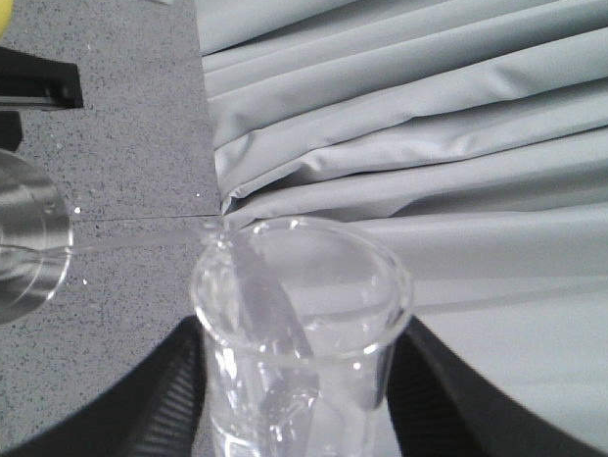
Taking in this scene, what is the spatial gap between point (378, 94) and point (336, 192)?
116 millimetres

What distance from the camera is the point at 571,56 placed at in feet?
1.49

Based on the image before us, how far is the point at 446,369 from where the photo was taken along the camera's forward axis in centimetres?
8.9

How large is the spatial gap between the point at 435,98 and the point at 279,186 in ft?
0.66

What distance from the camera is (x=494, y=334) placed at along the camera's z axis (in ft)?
1.78

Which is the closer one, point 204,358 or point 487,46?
point 204,358

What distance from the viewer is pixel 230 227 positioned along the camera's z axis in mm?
596

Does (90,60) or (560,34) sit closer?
(90,60)

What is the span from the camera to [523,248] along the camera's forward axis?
0.49 m

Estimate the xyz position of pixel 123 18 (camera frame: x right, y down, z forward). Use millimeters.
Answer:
(-175, -205, 467)

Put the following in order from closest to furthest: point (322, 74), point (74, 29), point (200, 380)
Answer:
1. point (200, 380)
2. point (74, 29)
3. point (322, 74)

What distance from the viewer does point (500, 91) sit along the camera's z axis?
47.6 centimetres

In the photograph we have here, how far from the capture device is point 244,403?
0.11m

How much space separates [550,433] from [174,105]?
0.52m

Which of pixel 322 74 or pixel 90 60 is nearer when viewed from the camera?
pixel 90 60

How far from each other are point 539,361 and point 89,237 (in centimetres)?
47.2

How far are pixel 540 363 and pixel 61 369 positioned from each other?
46.9cm

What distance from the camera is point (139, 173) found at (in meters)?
0.46

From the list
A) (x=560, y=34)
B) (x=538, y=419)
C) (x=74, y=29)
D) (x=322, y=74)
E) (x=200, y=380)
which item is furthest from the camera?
(x=322, y=74)

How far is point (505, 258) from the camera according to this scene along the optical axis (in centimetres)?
50.1

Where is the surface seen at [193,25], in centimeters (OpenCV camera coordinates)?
(-13.6, -25.0, 58.9)

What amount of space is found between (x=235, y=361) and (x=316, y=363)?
1.7cm

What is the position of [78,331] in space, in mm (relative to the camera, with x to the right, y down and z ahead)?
(-174, 80, 376)
